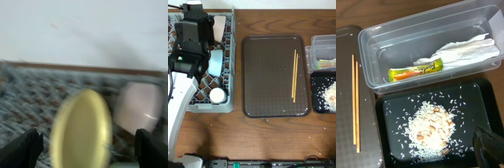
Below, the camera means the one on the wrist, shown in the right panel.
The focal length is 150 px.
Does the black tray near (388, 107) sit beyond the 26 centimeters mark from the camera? yes
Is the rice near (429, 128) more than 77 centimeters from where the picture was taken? no
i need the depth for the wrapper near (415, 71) about 36.8 centimeters
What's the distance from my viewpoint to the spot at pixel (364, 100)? about 38.5 centimeters
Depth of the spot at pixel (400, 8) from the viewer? about 42.4 centimeters
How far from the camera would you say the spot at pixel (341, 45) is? about 40.3 centimeters
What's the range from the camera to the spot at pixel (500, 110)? about 39.1 centimeters
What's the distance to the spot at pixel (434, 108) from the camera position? about 38.6 centimeters
